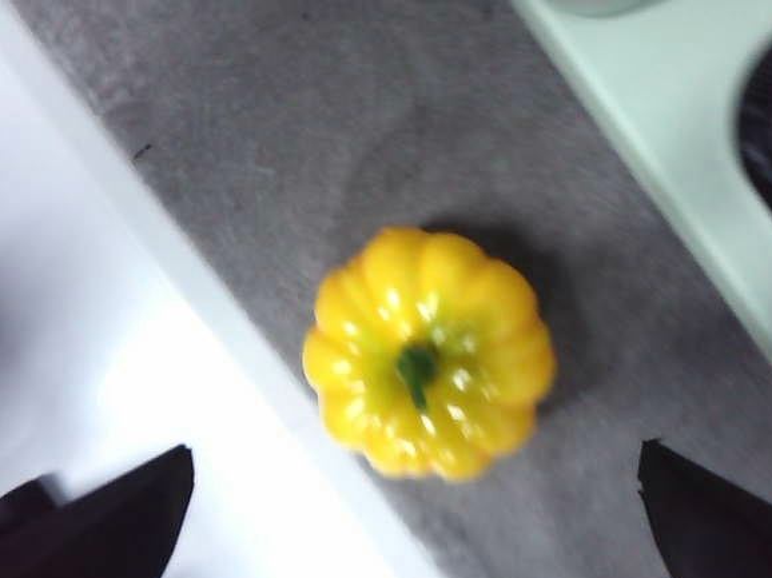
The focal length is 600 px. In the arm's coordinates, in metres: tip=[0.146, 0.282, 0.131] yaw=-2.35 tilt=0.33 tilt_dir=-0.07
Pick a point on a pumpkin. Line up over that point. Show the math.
Pumpkin: at (430, 353)
Spot straight below the gripper: (458, 398)
Gap right in the image ≈ -0.009 m
Gap up in the image ≈ 0.013 m
Image right, in the arm's axes = (cos(yaw), sin(yaw)) = (cos(-2.35), sin(-2.35)) = (-0.703, -0.711)
Image up, in the arm's axes = (-sin(yaw), cos(yaw)) = (0.711, -0.703)
Move = gap right × image right + gap up × image up = -0.009 × (-0.703, -0.711) + 0.013 × (0.711, -0.703) = (0.016, -0.003) m
New position = tip + move = (0.146, 0.282) + (0.016, -0.003) = (0.162, 0.279) m
Length of the move = √(0.016² + (-0.003)²) = 0.016 m
Already lined up (within 0.02 m)? 0.016 < 0.02, so yes
